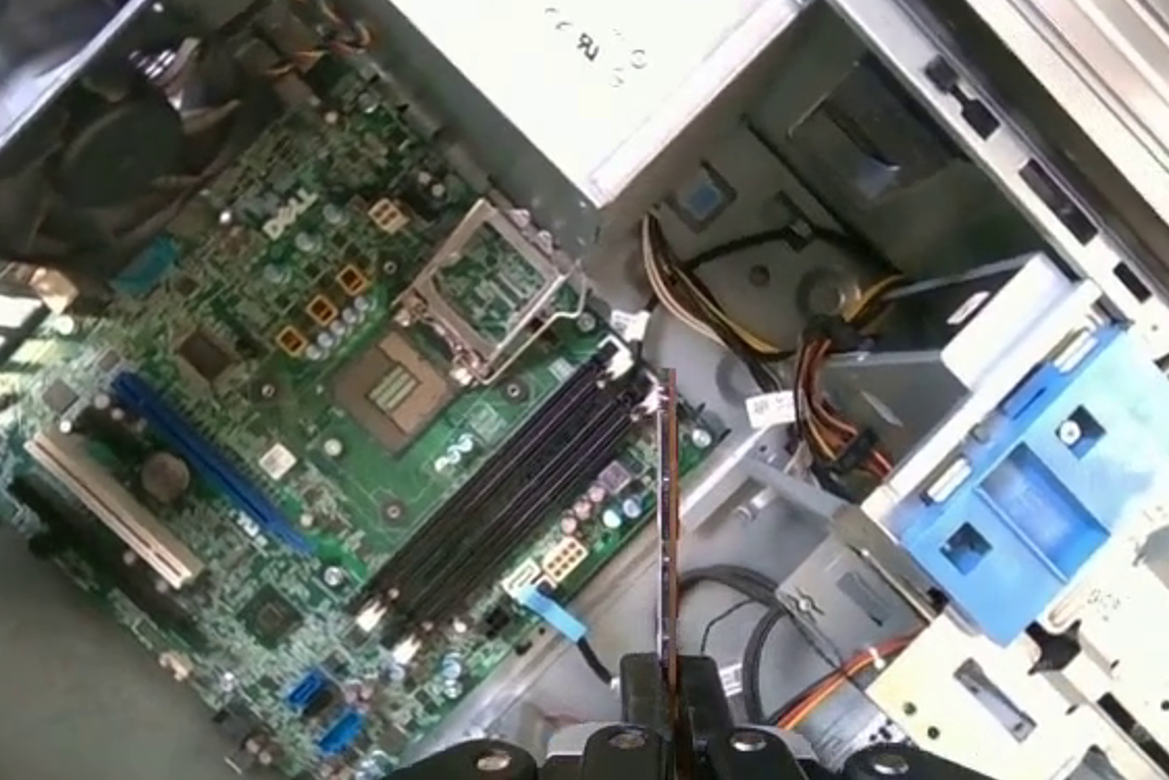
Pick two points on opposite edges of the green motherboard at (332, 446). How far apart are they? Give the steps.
Real size ≈ 24.7 cm
Endpoints: (138, 635), (541, 244)
Size in the image = √((541 − 138)² + (635 − 244)²) = 562 px
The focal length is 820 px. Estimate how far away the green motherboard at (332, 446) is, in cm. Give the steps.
Distance from the camera = focal length × real size / size in the image = 820 × 24.7 / 562 = 36.0 cm
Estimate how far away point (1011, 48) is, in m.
0.203
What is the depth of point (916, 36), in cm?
20.9
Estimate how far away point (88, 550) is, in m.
0.352
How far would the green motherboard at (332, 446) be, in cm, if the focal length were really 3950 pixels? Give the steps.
Distance from the camera = focal length × real size / size in the image = 3950 × 24.7 / 562 = 173.6 cm
